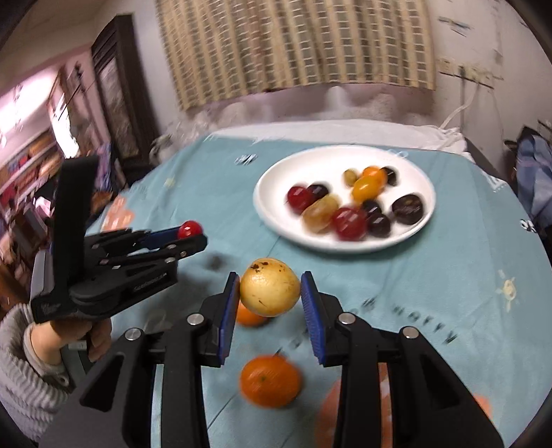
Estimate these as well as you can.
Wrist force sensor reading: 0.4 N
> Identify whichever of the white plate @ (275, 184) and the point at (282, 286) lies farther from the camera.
The white plate @ (275, 184)
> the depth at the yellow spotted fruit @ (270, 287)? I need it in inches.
Approximately 4.4 inches
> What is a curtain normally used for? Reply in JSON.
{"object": "curtain", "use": "covering a window to block light or give privacy"}
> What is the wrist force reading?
0.4 N
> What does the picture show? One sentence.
A dark two-fingered gripper is at a round yellow fruit above a teal-covered table with a white plate of fruit, while a hand holds a black camera on the left.
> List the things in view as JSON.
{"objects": ["gripper", "round yellow fruit", "plate of fruit", "orange fruits", "small red round object", "black camera", "hand", "table with teal cloth", "white cloth", "curtain"]}
